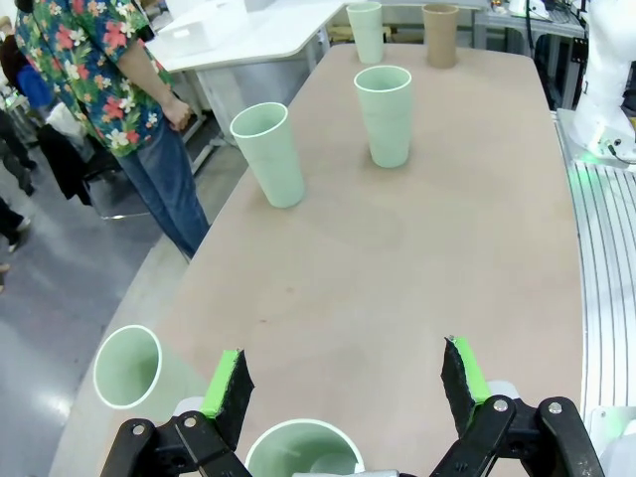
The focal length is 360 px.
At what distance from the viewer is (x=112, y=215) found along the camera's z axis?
226.2cm

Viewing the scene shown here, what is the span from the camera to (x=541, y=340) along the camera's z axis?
384 millimetres

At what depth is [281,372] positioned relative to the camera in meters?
0.433

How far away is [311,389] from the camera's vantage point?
0.413 metres

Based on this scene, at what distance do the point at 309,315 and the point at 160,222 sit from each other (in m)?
1.161

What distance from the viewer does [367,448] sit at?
357 millimetres

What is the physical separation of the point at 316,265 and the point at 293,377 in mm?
166

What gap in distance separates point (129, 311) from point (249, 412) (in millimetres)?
1596

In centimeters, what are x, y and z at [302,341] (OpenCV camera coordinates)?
(-2.2, 12.4, 45.5)

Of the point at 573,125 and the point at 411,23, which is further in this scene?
the point at 411,23

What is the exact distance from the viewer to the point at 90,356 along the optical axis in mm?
1563

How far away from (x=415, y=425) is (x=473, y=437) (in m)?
0.331

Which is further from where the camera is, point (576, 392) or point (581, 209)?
point (581, 209)

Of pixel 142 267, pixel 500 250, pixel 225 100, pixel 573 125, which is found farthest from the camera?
pixel 225 100

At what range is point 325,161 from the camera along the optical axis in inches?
26.04

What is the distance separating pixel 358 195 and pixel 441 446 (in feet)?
1.323

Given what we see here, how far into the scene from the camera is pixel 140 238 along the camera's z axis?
204.2 centimetres

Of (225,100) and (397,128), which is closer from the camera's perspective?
(397,128)

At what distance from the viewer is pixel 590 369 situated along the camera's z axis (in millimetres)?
456

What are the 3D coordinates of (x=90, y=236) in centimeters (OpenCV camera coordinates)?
(-160.5, -6.8, 218.3)

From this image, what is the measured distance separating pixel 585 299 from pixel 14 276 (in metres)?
3.349

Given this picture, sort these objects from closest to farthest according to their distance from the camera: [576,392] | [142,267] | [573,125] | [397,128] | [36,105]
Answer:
[576,392]
[397,128]
[573,125]
[142,267]
[36,105]

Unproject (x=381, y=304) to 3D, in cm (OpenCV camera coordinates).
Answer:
(8.1, 7.7, 46.5)
